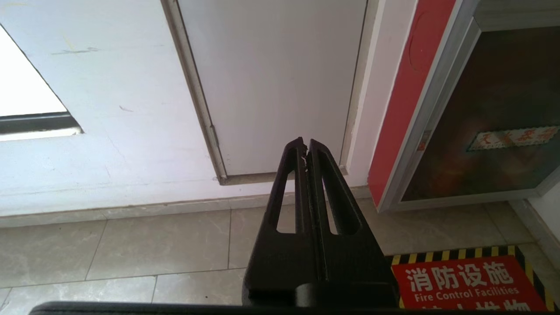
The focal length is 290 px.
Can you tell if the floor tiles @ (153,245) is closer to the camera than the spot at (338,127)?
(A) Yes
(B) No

(B) No

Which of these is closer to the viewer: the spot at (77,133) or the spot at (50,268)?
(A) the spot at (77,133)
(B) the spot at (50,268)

(A) the spot at (77,133)

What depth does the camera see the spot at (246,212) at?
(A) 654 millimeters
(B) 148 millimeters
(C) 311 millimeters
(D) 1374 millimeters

(D) 1374 millimeters

